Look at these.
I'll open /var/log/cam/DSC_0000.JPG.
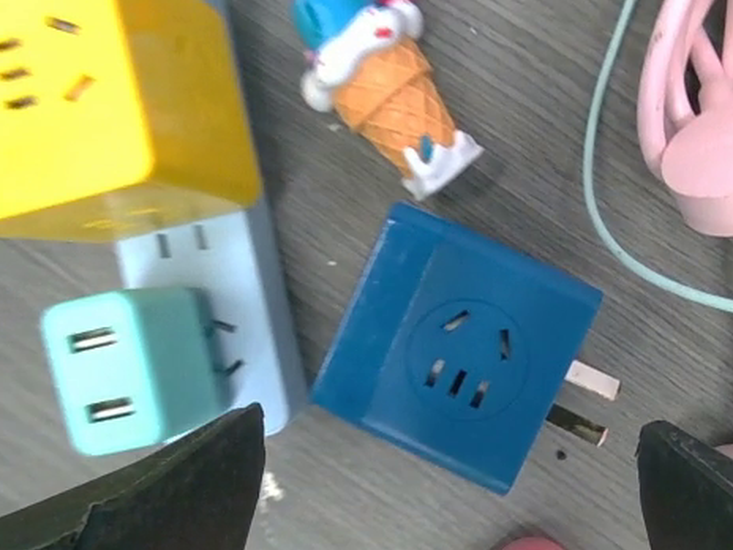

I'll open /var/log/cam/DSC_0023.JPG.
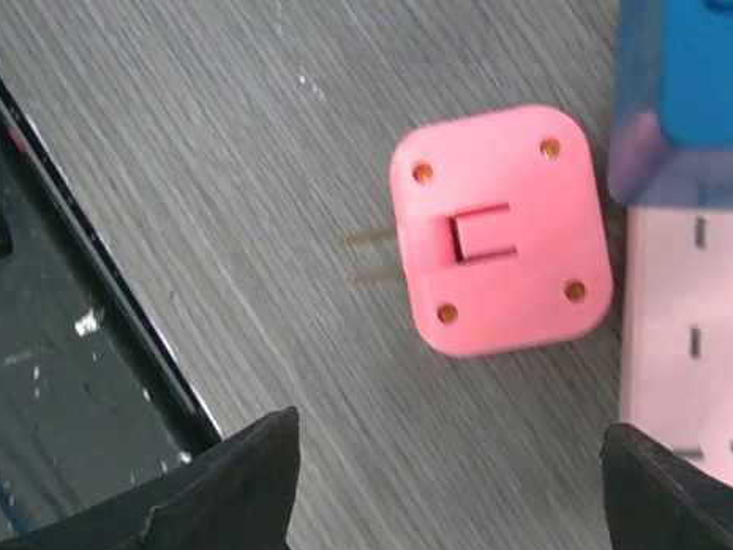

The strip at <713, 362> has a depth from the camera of 17.4 centimeters.
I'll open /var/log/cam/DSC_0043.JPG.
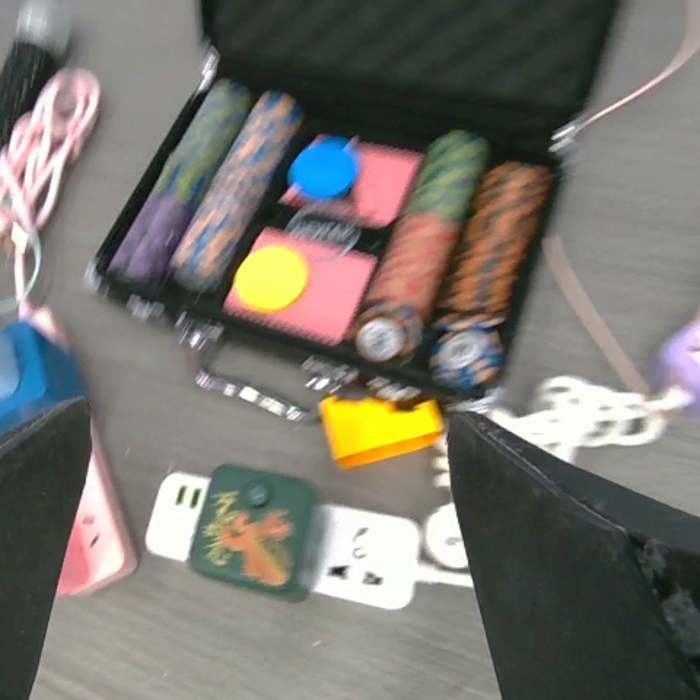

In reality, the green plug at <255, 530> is 5.6 centimeters wide.
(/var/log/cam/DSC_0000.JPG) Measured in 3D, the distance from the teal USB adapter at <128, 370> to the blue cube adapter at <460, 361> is 8.2 centimeters.
